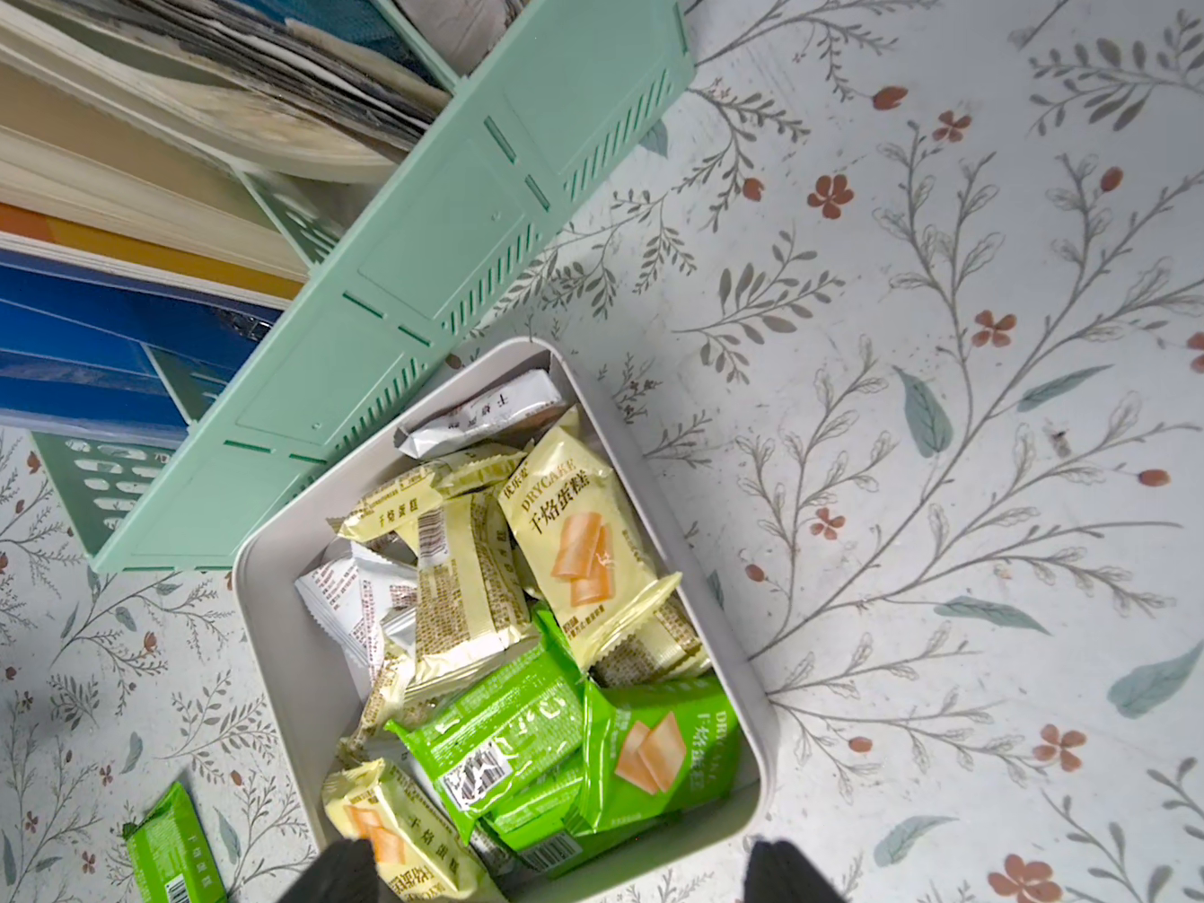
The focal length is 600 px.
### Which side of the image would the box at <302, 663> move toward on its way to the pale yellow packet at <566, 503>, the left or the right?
Right

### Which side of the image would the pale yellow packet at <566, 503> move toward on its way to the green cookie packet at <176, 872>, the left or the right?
Left

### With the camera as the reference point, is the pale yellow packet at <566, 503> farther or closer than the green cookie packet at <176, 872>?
Closer

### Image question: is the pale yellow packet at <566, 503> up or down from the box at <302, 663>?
Up

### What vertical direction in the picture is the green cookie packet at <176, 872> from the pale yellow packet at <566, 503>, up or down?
Down

